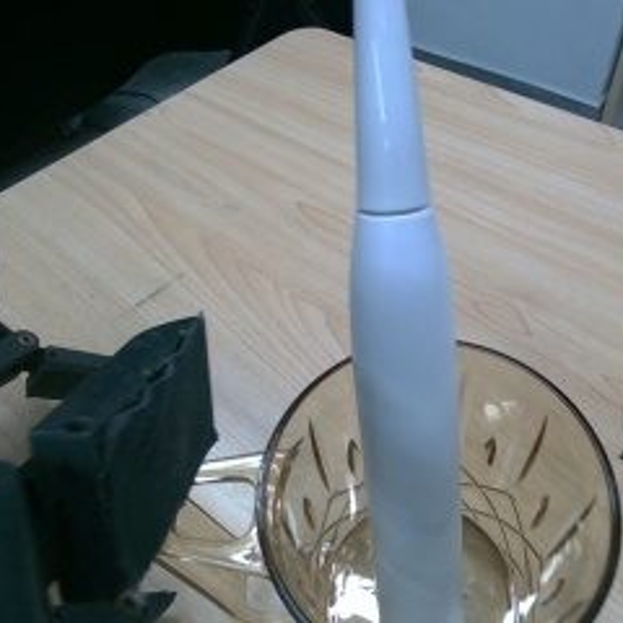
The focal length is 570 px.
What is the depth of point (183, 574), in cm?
20.7
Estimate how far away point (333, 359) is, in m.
0.260
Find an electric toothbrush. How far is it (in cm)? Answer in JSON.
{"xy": [403, 338], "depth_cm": 11.7}
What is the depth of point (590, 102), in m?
1.314
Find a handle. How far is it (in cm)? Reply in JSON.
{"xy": [434, 517], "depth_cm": 13.6}
